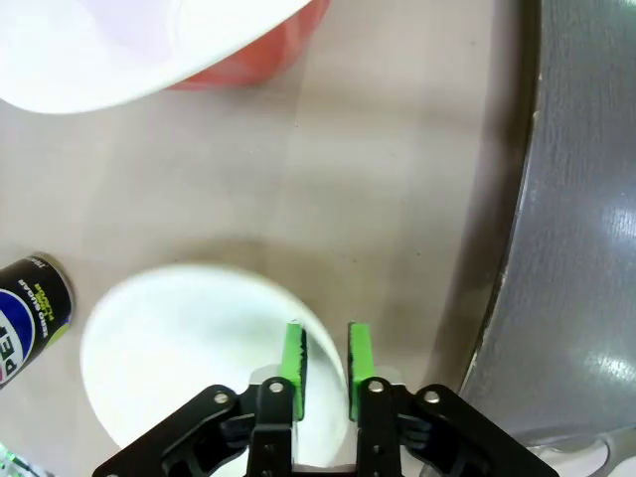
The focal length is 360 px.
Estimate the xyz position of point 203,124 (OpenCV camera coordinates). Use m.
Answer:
(-0.050, -0.052, 0.144)

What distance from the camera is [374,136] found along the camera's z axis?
0.473ft

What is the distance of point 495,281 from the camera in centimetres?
16.1

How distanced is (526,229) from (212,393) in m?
0.149

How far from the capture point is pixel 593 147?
0.449ft

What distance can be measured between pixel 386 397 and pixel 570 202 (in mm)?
132

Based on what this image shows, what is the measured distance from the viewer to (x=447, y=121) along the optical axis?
0.463ft

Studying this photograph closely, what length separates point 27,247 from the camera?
16.3 centimetres

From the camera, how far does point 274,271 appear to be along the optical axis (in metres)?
0.162

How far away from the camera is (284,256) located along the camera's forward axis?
0.526ft

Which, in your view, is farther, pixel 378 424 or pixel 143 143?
pixel 143 143

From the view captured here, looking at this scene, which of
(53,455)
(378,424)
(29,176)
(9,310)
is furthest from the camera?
(53,455)

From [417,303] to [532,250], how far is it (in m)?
0.063

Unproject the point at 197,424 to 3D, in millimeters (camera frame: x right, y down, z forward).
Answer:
(-32, 47, 83)

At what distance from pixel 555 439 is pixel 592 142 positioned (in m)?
0.203

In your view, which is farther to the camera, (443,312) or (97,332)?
(443,312)

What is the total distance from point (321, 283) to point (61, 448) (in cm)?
27.5

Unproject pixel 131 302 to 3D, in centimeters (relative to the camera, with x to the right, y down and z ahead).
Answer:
(-8.2, 2.5, 14.3)

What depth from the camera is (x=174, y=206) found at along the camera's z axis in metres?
0.155

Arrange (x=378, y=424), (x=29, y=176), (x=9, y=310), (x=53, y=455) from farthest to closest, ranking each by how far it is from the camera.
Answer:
(x=53, y=455), (x=29, y=176), (x=9, y=310), (x=378, y=424)

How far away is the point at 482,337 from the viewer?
16.8 cm

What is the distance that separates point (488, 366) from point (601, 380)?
103 millimetres
